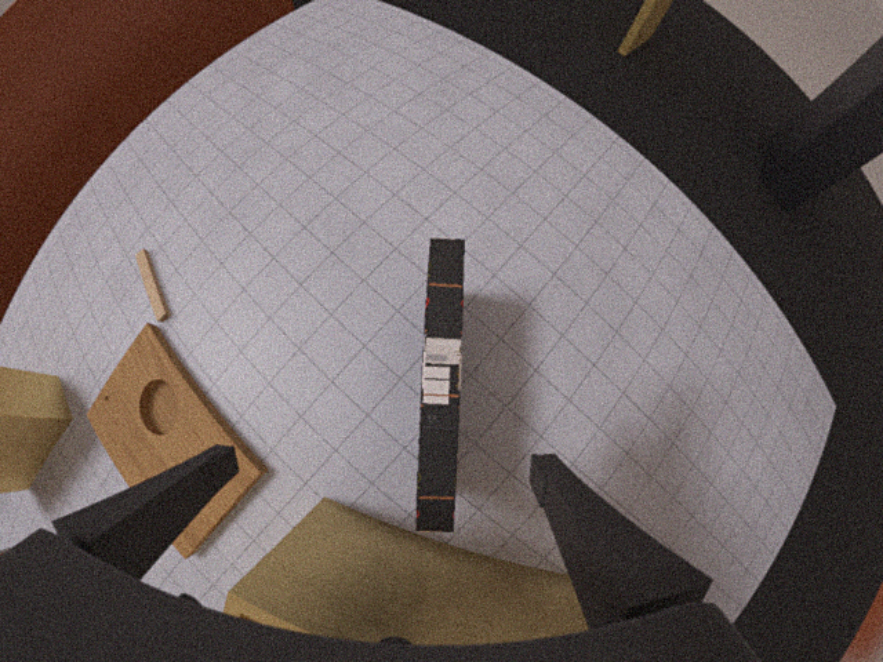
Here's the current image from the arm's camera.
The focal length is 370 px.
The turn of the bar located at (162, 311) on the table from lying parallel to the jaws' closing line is 54 deg.
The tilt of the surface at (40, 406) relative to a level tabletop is 90 deg.
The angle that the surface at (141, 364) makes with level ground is 0 deg.
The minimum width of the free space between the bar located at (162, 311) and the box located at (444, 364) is 214 mm.
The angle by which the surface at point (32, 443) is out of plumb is 0 deg.
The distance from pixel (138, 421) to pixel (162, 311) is 93 mm.
